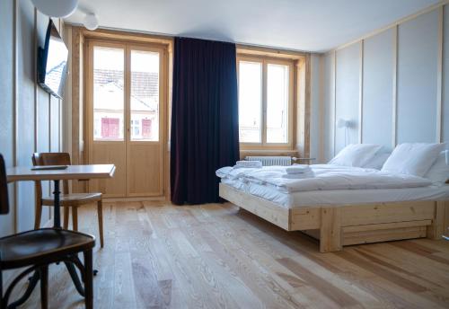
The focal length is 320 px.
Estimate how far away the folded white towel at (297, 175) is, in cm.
285.4
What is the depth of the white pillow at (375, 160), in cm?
394.9
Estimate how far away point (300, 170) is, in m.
2.87
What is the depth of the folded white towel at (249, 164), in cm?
400.4
